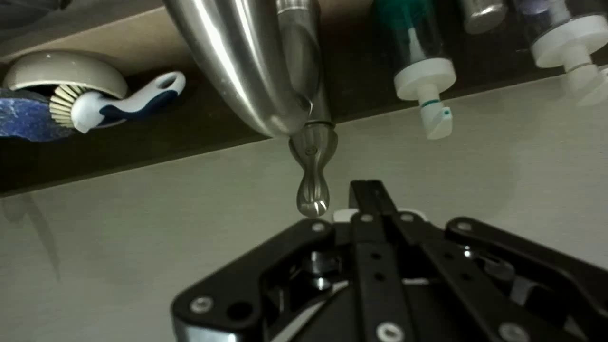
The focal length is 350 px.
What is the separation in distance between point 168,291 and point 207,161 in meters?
0.192

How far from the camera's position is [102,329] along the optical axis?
1.655 feet

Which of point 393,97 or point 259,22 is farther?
point 393,97

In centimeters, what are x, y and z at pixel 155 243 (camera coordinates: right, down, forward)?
(-21.4, 10.2, 49.7)

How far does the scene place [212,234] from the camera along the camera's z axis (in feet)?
1.585

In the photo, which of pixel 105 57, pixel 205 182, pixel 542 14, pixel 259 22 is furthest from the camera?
pixel 205 182

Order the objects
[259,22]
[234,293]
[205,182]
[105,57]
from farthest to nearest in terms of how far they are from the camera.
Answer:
1. [205,182]
2. [105,57]
3. [259,22]
4. [234,293]

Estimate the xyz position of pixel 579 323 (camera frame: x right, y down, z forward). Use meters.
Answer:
(0.071, 0.039, 0.091)

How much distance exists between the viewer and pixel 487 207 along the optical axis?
417 mm

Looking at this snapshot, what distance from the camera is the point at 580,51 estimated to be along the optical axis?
311 millimetres

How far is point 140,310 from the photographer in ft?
1.630

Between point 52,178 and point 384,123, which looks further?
point 52,178

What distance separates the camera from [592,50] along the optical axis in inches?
12.68

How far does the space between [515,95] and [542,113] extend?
0.121 feet

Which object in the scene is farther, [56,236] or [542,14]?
[56,236]

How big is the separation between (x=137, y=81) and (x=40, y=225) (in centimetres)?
27.8

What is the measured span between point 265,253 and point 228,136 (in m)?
0.384

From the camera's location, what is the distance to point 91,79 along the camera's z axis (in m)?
0.396

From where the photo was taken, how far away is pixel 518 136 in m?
0.411

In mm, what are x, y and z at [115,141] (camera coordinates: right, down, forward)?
(-272, -44, 499)

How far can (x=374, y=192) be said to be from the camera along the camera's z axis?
0.505 feet

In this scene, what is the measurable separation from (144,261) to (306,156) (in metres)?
0.321

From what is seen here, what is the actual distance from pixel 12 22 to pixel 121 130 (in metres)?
0.193
